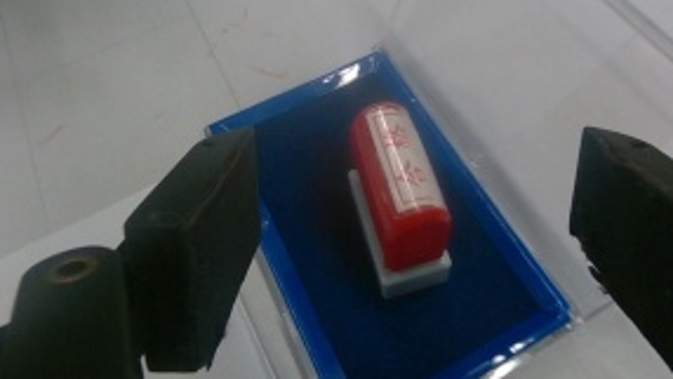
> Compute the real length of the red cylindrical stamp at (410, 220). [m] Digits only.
0.051
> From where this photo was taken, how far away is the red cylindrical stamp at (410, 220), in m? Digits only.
0.141
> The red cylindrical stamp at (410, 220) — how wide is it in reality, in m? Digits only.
0.020
